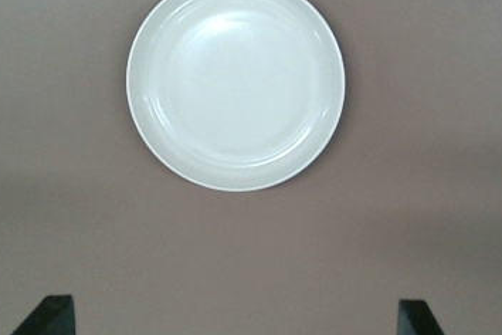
<question>to point at the beige plate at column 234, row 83 how must the gripper move in left right and up down
(a) left 2.6 cm, then down 4.5 cm (b) right 2.6 cm, then up 4.5 cm (c) right 2.6 cm, then down 4.5 cm (d) left 2.6 cm, then up 4.5 cm</question>
<answer>(d) left 2.6 cm, then up 4.5 cm</answer>
<question>fingertips to the beige plate, forward component along the gripper's axis only?
(a) 36.2 cm (b) 18.7 cm (c) 69.8 cm</question>
<answer>(a) 36.2 cm</answer>
